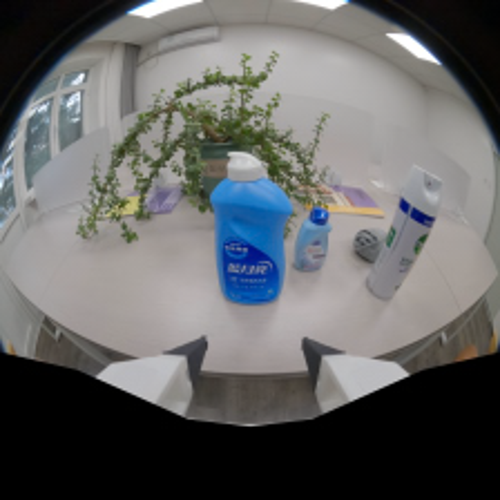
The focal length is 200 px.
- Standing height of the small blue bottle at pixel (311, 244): 11 cm
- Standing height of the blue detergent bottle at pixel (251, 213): 19 cm
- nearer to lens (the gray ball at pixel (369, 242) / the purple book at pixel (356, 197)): the gray ball
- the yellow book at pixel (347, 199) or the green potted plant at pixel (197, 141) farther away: the yellow book
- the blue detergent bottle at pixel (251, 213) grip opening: 7 cm
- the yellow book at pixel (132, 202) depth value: 55 cm
